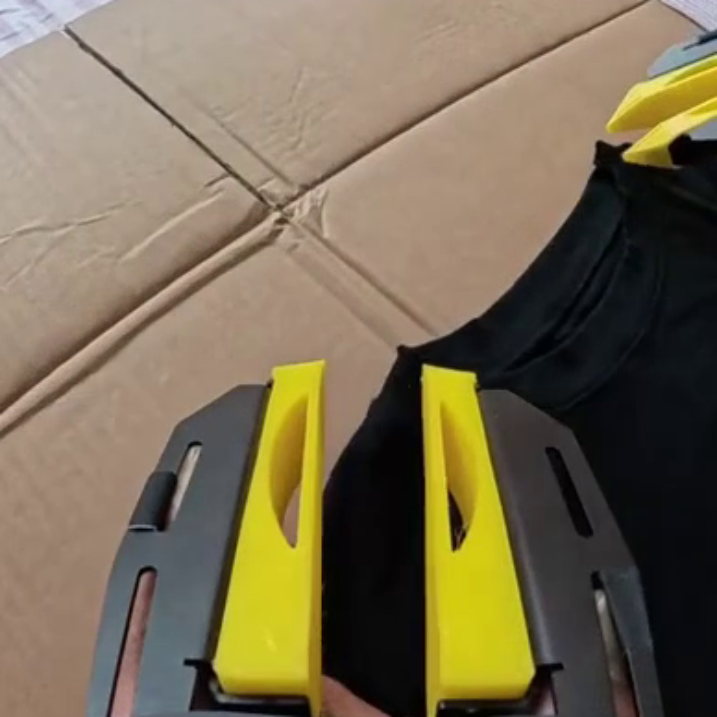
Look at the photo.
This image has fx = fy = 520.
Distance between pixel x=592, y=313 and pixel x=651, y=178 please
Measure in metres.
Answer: 0.181 metres
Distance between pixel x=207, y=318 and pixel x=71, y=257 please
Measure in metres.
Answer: 0.099 metres
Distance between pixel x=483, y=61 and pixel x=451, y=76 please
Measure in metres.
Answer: 0.053 metres
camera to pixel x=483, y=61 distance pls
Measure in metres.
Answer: 0.457 metres
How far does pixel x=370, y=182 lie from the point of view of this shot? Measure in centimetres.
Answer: 35.9 centimetres
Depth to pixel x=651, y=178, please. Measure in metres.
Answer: 0.403 metres
